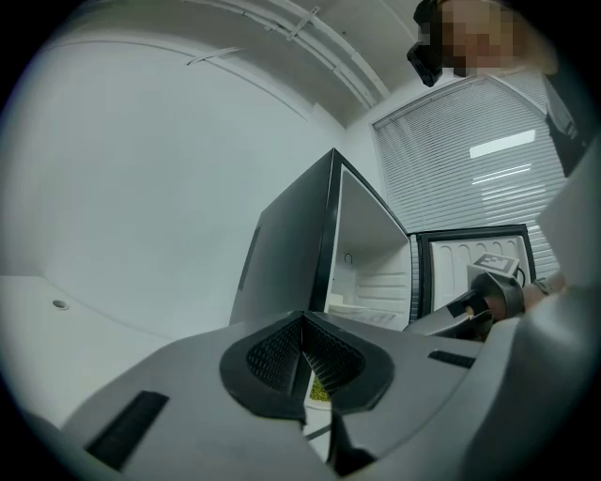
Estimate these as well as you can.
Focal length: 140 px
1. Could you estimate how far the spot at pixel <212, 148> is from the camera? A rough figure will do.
451 millimeters
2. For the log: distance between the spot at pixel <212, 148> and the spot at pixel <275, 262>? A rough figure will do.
549 millimeters
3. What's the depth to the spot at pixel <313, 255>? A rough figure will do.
160 millimeters
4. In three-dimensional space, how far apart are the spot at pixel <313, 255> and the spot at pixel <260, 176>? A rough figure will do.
527 millimeters
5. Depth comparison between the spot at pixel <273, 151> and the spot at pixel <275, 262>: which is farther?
The spot at pixel <273, 151>
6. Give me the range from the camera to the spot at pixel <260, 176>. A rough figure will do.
559 millimeters
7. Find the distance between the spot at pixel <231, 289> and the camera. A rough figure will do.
417 millimeters
